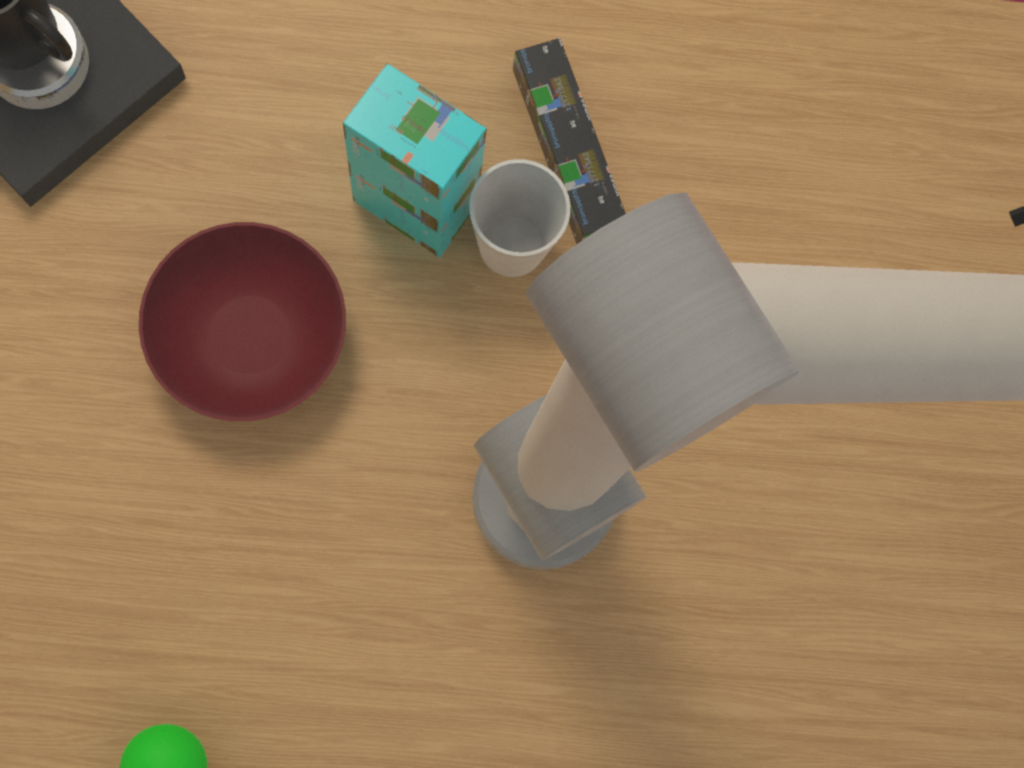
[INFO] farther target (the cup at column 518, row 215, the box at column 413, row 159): The cup.
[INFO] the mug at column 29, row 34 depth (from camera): 1.2 m.
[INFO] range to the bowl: 1.3 m.
